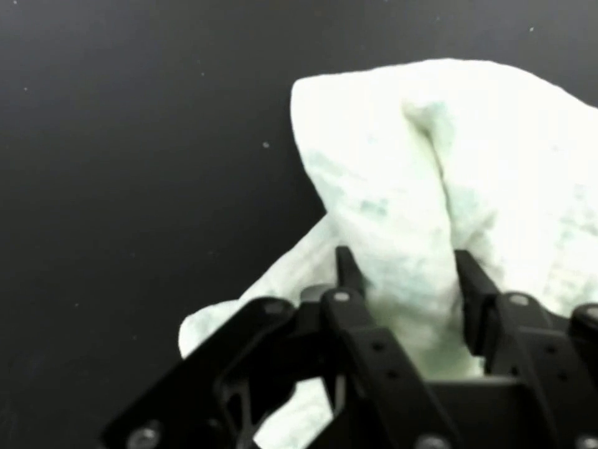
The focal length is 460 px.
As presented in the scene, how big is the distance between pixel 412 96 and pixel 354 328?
0.080 metres

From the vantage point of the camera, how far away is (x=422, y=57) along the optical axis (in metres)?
0.172

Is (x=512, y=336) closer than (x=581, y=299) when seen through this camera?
Yes

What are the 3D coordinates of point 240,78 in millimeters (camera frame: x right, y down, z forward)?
(-23, -57, 180)

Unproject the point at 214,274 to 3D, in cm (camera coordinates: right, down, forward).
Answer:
(-3.6, 2.2, 20.0)

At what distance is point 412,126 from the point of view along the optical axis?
146mm

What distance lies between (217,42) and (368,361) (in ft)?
0.452

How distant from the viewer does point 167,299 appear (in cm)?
20.4

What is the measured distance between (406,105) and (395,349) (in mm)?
83

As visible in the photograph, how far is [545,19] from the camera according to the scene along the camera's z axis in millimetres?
165

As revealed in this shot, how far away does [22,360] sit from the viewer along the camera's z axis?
218 millimetres

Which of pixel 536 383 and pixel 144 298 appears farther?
pixel 144 298

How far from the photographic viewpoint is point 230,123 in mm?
184

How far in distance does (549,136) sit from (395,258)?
0.067m

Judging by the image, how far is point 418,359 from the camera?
15.3 cm

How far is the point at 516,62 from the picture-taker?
16.9 cm

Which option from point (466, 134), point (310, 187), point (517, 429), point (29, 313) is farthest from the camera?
point (29, 313)

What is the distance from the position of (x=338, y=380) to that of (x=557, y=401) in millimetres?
47

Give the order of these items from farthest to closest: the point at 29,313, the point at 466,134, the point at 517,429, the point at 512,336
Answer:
1. the point at 29,313
2. the point at 466,134
3. the point at 512,336
4. the point at 517,429

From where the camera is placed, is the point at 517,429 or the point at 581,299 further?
the point at 581,299

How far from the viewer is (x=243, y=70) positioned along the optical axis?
0.588ft

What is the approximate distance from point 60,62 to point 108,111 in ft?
0.083

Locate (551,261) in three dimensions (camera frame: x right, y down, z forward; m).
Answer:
(0.089, 0.013, 0.156)
